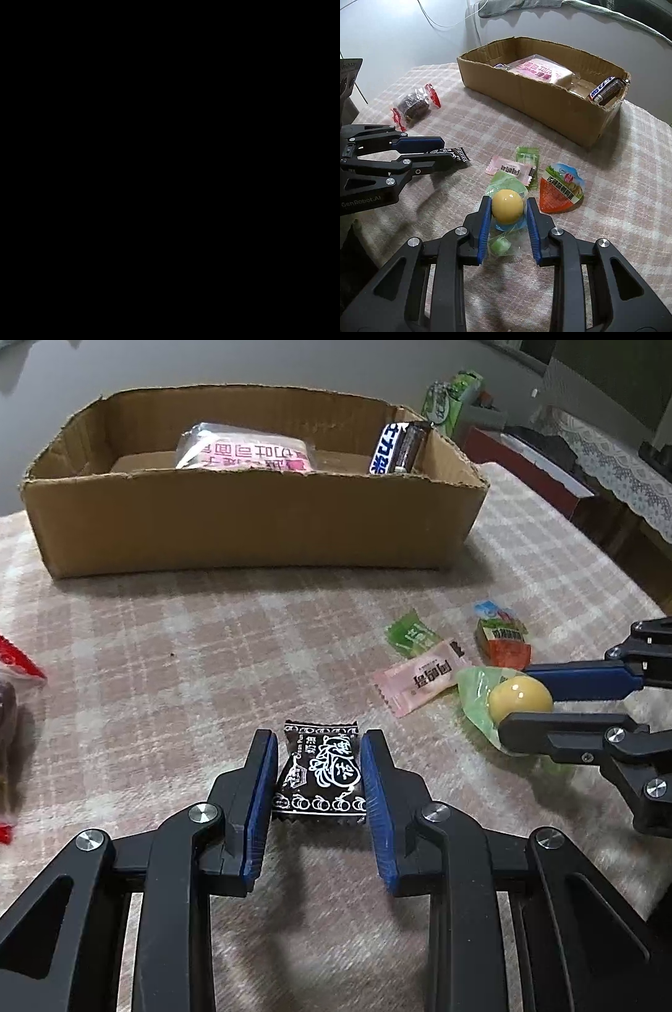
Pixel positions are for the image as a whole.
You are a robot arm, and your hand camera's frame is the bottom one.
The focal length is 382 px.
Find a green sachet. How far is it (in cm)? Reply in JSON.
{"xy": [410, 634], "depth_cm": 18.8}
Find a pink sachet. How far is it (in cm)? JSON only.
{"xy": [420, 680], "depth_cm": 17.0}
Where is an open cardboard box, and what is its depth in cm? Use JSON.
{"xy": [253, 523], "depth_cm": 17.8}
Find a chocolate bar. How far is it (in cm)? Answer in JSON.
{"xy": [398, 448], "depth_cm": 24.7}
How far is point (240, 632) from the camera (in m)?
0.177
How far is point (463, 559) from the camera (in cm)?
25.0
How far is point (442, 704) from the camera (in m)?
0.166
